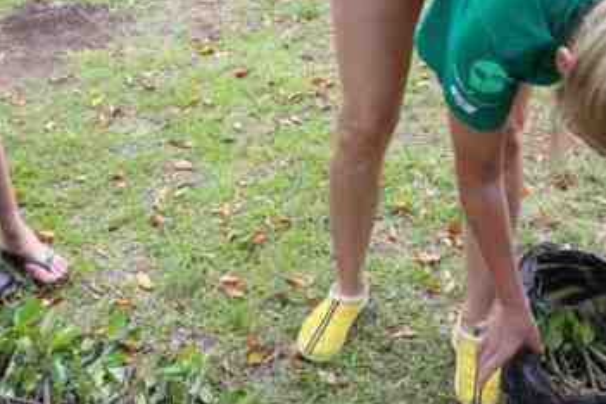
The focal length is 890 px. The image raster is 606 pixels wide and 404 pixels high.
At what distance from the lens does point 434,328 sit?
2865mm

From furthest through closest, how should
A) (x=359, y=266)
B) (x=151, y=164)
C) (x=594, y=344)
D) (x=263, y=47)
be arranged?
(x=263, y=47) > (x=151, y=164) > (x=359, y=266) > (x=594, y=344)

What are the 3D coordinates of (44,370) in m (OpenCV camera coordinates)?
(-0.68, 0.44, 2.31)

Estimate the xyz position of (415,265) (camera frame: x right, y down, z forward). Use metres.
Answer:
(0.39, 0.22, 3.13)

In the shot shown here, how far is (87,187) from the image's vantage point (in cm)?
361

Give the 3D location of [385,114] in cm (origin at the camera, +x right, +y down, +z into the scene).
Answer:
(21, -22, 234)

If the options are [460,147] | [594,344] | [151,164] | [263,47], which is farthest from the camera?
[263,47]

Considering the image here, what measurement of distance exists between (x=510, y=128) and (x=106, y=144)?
208 centimetres

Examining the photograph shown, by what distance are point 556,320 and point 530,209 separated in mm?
1180

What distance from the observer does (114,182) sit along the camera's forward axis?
3.64 meters

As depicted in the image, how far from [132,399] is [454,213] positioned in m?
1.59

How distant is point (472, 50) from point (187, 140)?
2.35 m

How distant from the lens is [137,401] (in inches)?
87.6

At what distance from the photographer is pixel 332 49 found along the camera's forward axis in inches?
178

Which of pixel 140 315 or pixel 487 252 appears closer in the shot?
pixel 487 252

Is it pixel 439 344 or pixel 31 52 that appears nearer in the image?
pixel 439 344

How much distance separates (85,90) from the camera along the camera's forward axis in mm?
4281

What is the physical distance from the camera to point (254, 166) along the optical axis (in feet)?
12.2

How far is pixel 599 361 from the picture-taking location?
2254 millimetres

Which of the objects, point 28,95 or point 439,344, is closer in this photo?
point 439,344

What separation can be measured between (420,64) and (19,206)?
202 centimetres

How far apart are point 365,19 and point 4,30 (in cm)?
323

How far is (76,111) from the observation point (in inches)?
162
